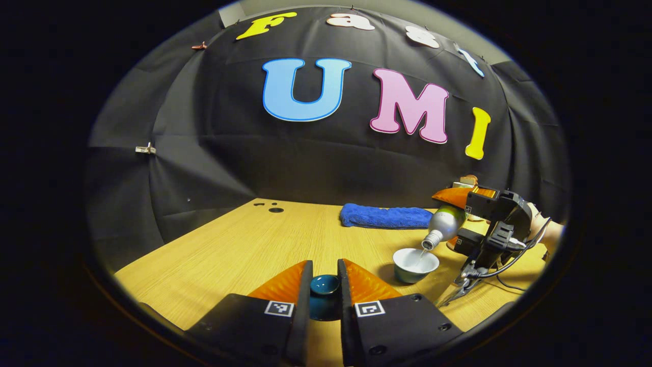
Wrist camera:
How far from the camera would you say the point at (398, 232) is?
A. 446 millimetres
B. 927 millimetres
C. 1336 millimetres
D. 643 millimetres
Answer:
A
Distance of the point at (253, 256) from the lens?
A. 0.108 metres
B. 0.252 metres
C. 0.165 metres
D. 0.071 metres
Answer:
B
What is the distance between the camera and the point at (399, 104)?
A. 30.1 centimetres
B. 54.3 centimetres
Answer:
B
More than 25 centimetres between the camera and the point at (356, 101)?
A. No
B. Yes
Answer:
B
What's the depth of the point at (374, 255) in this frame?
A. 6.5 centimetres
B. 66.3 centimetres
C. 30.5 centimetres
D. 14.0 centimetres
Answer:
C
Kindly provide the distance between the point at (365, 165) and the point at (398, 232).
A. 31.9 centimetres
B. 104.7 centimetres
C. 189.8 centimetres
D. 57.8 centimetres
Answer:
A
